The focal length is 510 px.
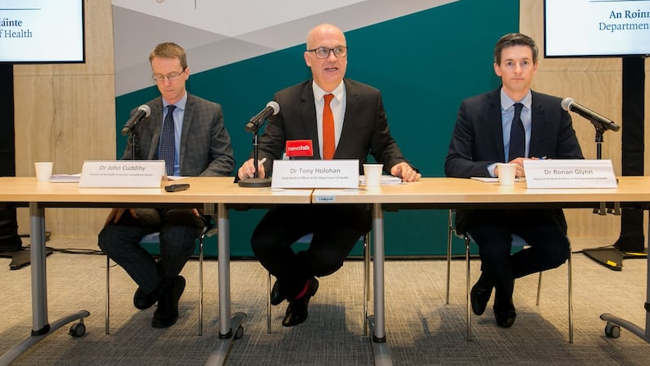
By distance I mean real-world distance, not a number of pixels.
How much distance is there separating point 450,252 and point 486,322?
1.37 ft

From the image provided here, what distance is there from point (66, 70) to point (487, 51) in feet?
11.4

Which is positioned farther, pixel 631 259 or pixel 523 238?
pixel 631 259

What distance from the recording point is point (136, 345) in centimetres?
230

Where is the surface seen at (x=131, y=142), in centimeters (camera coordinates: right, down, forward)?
(-85, -18, 223)

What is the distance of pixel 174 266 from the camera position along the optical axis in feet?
7.86

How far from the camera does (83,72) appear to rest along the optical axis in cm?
428

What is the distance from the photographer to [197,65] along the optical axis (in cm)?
403

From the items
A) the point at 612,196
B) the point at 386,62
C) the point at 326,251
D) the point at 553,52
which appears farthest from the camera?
the point at 386,62

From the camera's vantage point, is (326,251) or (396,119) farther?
(396,119)

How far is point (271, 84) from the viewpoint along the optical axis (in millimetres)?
3984

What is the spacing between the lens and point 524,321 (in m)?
2.58

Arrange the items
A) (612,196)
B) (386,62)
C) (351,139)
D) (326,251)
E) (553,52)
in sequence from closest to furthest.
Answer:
(612,196) < (326,251) < (351,139) < (553,52) < (386,62)

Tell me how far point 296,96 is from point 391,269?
1.65 meters

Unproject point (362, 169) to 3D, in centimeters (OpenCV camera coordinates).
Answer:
(20, -7, 270)

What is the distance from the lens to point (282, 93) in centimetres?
268

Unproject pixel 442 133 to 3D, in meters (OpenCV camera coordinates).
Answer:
(0.93, -0.39, 3.98)

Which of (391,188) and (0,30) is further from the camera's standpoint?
(0,30)

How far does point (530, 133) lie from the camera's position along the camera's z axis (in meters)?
2.54

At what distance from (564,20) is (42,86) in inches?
162

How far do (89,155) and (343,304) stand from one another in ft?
8.99

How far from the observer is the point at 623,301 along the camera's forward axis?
2.86m

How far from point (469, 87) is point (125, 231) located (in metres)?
2.77
